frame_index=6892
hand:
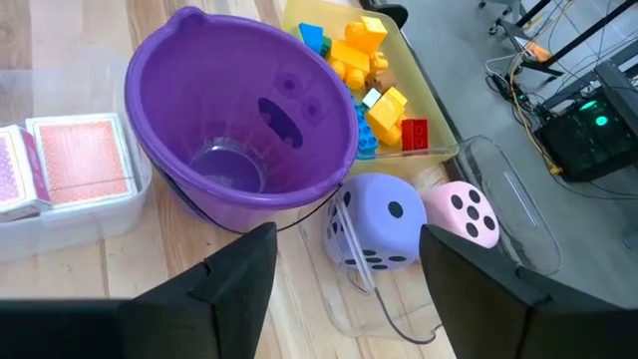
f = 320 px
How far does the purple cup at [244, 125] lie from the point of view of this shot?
0.35m.
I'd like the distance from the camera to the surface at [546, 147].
2.48m.
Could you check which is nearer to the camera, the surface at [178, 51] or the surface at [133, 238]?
The surface at [178, 51].
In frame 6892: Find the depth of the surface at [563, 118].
2.39m.
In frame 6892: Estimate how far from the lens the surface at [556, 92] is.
2.84m.
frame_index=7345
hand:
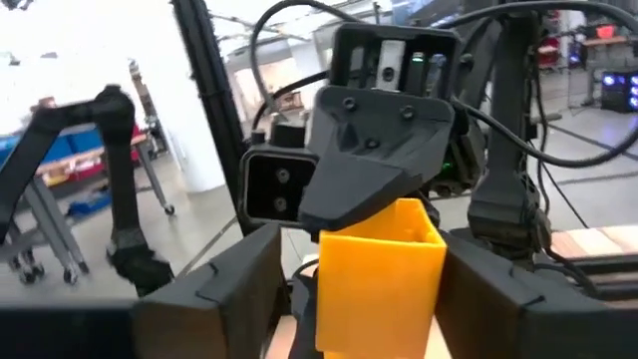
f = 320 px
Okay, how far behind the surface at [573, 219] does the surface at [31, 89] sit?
1.49m.
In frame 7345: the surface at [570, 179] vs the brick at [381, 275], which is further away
The surface at [570, 179].
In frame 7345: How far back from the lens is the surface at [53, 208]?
2.54m.
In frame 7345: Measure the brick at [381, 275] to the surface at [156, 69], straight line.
4.21m.
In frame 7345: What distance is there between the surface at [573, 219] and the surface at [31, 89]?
5.33m.
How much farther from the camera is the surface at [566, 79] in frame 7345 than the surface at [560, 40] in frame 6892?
1.65m.
